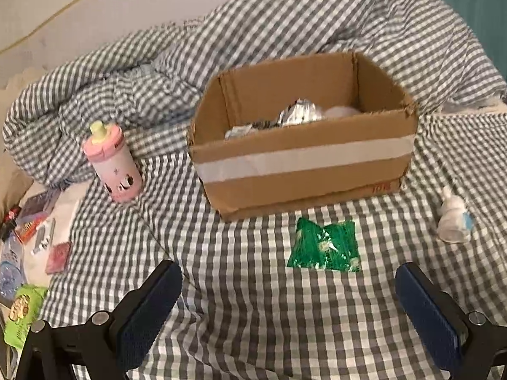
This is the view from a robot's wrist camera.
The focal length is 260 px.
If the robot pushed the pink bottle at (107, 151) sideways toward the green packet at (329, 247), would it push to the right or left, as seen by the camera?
right
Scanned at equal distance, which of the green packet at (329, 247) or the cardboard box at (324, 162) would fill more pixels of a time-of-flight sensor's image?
the cardboard box
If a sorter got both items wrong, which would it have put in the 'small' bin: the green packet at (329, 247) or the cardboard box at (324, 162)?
the cardboard box
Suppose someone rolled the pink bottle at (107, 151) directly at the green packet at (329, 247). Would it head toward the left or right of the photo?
right
